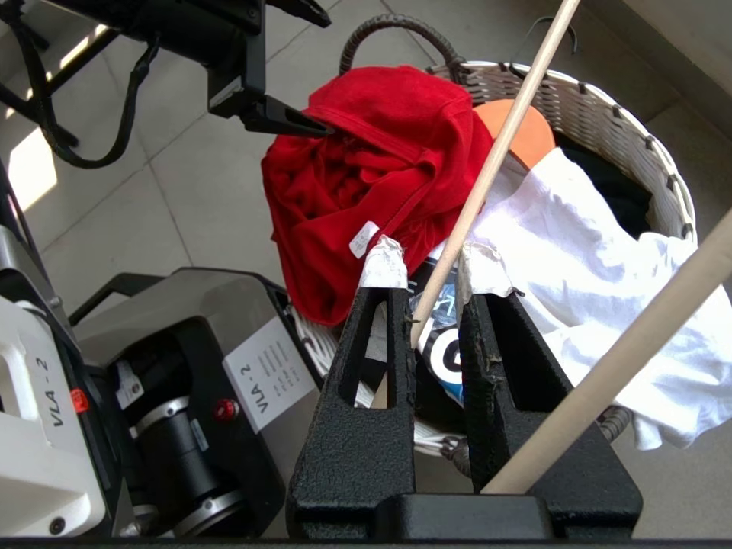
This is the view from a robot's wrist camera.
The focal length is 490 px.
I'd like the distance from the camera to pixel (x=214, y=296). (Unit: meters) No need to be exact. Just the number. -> 0.64
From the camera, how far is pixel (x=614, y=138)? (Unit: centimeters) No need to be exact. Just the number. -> 42
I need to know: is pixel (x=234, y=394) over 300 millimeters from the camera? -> Yep.
